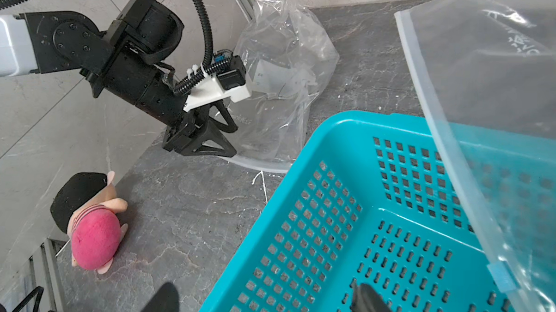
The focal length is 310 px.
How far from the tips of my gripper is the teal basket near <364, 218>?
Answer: Distance is 10.1 in.
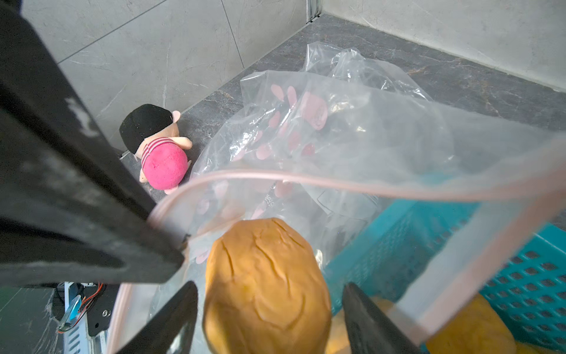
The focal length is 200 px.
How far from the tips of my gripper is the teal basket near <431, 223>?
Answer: Distance is 8.4 in.
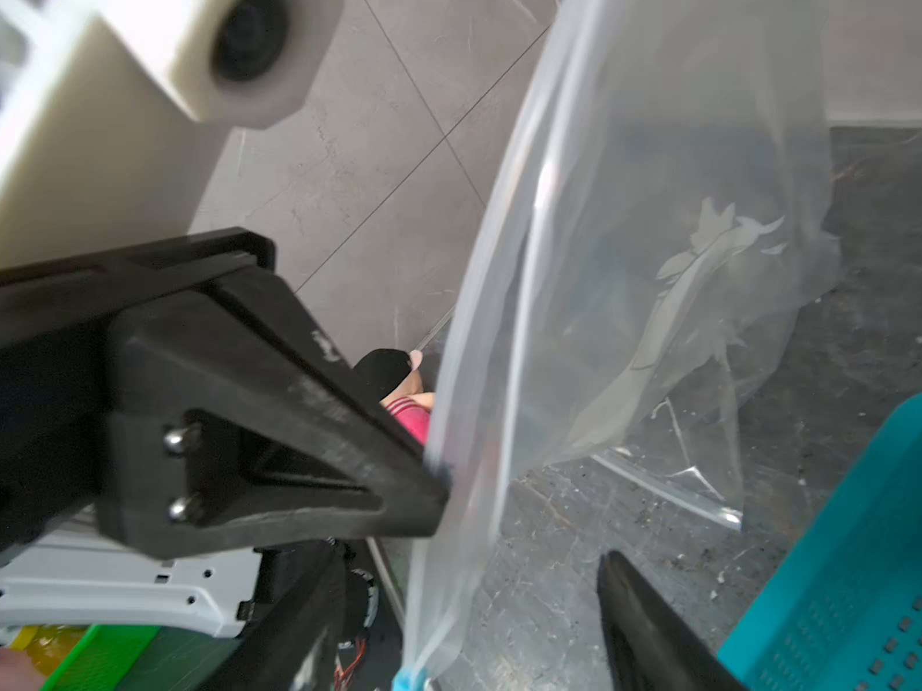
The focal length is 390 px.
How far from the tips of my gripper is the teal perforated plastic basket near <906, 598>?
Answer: Distance is 12.6 in.
